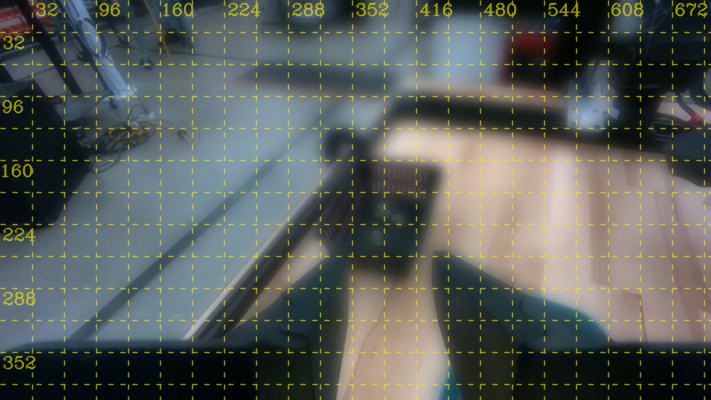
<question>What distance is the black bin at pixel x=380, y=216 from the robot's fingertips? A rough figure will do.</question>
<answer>34 centimeters, roughly.</answer>
